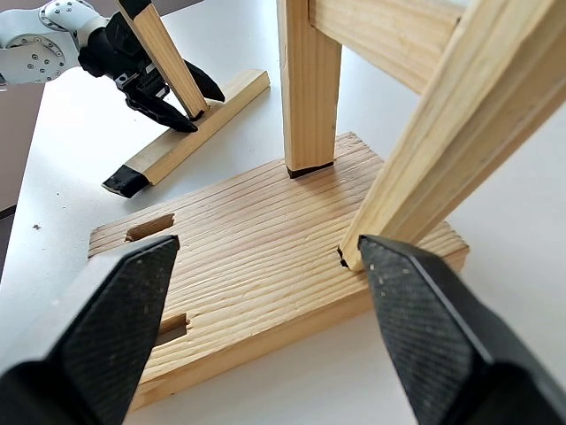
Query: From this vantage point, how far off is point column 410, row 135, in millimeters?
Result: 84 millimeters
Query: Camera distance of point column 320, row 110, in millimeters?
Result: 175 millimeters
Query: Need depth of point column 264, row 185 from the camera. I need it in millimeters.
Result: 209 millimeters
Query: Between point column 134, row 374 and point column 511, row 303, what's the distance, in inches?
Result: 7.3 inches
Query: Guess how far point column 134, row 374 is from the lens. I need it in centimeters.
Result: 7.3 centimeters
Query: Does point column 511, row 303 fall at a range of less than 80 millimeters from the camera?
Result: No
